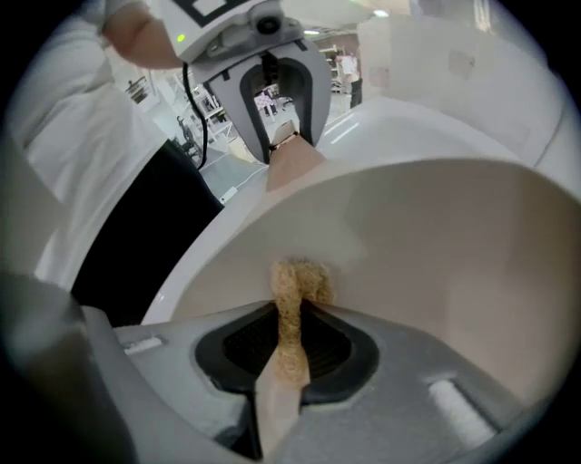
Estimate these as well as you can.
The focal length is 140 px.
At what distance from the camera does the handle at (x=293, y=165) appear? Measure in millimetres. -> Roughly 106 mm
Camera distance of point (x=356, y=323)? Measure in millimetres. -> Roughly 62 mm
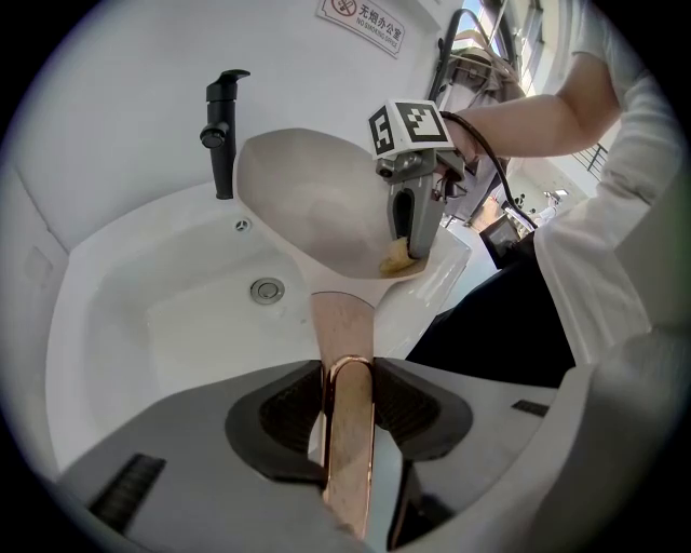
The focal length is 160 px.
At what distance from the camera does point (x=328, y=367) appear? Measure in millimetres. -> Roughly 94 mm
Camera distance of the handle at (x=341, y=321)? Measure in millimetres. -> Roughly 115 mm
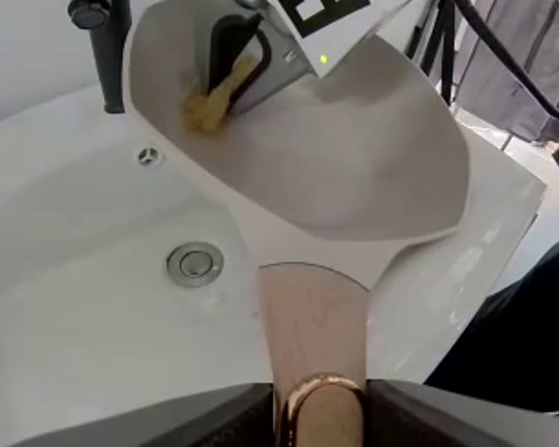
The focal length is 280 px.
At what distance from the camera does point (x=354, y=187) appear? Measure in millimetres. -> Roughly 279 mm
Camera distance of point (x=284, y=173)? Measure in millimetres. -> Roughly 275 mm
